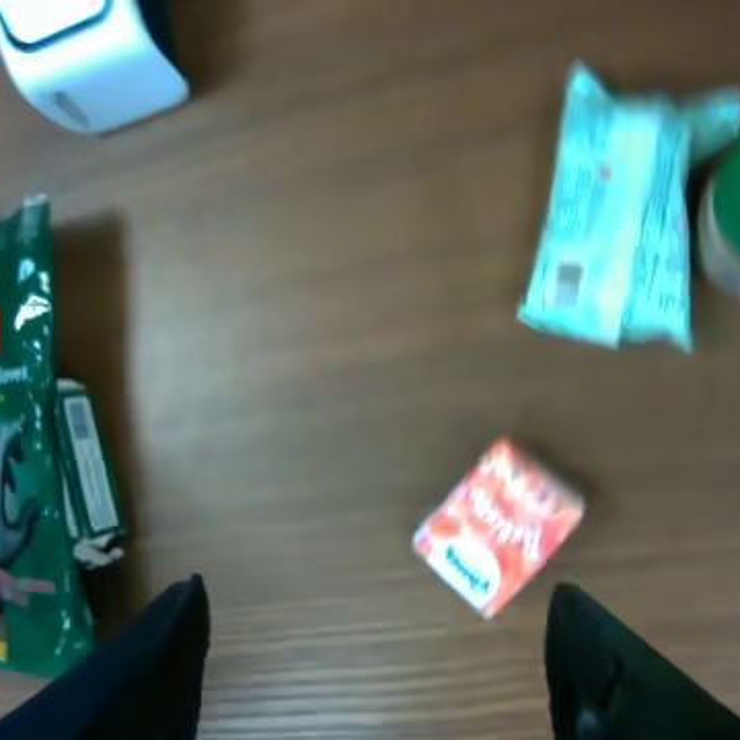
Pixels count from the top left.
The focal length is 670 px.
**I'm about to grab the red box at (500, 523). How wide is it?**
0.075 m

